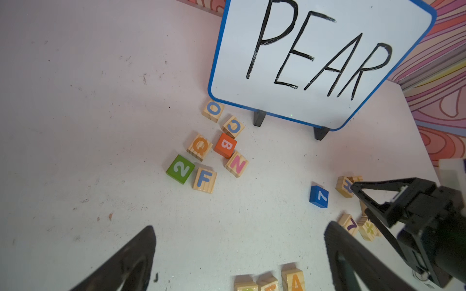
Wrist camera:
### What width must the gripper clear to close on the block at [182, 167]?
3.0 cm, roughly.

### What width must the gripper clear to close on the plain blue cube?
3.4 cm, roughly.

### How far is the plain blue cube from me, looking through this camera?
Maybe 30.4 cm.

